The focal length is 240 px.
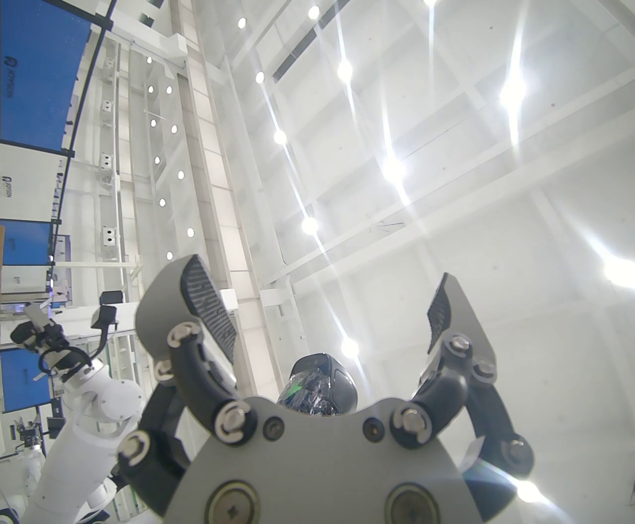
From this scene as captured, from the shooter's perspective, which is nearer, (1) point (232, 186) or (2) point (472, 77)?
(2) point (472, 77)

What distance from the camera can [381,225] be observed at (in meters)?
4.498

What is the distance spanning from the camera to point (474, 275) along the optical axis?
3984 mm

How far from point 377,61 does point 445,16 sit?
50.41 inches

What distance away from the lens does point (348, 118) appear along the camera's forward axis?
14.957ft

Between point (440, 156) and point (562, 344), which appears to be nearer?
point (562, 344)

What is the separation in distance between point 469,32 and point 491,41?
0.396 m

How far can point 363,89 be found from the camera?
4.408 m

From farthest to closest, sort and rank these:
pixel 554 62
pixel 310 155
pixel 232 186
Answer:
pixel 232 186 > pixel 310 155 > pixel 554 62

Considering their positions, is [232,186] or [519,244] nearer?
[519,244]

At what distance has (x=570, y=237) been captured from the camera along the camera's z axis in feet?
10.386

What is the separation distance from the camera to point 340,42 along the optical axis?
446.2cm

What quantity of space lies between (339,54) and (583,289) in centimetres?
581.1

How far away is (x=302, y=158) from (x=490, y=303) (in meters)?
4.562

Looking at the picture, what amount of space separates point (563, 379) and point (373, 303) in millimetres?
3148

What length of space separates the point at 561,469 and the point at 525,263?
3.418 metres

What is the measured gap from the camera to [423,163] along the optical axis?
436.5cm

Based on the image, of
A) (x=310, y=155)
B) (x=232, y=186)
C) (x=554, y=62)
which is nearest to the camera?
(x=554, y=62)

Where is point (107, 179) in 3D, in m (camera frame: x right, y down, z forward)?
(-5.947, -2.241, 6.139)

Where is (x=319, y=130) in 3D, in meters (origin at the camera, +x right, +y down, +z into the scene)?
(-0.107, -2.753, 4.921)

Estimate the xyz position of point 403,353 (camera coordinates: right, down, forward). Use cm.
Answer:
(140.9, 164.2, 424.3)

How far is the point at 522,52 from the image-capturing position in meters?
3.146

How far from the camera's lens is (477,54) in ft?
11.412
